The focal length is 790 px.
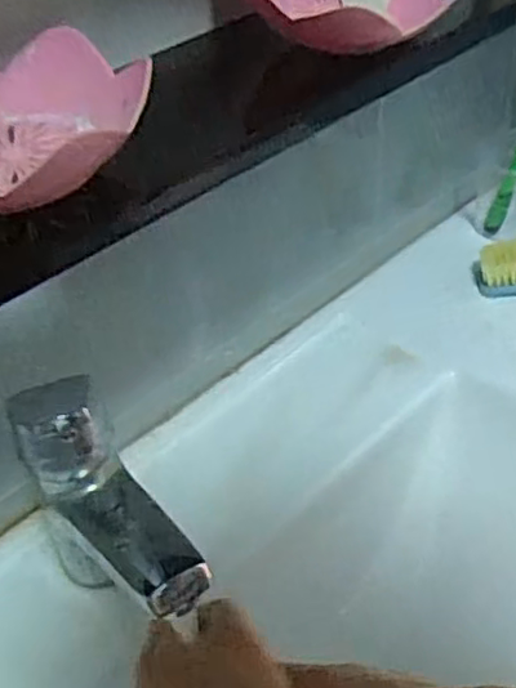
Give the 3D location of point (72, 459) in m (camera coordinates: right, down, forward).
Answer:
(-0.092, 0.059, 0.393)

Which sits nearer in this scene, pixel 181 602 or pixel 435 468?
pixel 181 602

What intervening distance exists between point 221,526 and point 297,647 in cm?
9.0

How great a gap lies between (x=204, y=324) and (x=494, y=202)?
28.7 cm

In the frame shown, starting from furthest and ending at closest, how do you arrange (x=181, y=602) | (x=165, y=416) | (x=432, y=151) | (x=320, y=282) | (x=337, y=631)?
(x=432, y=151) > (x=320, y=282) > (x=165, y=416) > (x=337, y=631) > (x=181, y=602)

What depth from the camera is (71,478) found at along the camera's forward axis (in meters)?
0.391

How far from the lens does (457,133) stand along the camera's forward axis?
2.261ft

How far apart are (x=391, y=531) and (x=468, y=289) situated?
0.230 metres

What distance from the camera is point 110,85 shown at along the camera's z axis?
324mm

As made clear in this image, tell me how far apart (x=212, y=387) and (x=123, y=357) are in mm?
80

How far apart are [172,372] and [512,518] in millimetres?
247

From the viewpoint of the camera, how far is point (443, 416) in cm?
54.3

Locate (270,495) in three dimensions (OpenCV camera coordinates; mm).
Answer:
(8, 101, 512)

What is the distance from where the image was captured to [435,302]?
0.633 m

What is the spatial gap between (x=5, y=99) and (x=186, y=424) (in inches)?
10.34

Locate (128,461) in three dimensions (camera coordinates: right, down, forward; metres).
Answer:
(-0.085, 0.079, 0.516)

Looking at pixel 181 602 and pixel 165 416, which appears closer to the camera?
pixel 181 602

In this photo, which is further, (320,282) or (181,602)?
(320,282)

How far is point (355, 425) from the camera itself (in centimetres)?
54.5

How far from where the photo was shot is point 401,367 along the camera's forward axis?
1.902ft

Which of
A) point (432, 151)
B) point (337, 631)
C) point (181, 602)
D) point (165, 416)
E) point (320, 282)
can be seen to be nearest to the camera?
point (181, 602)

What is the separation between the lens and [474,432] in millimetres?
532

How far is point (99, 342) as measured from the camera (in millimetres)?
491
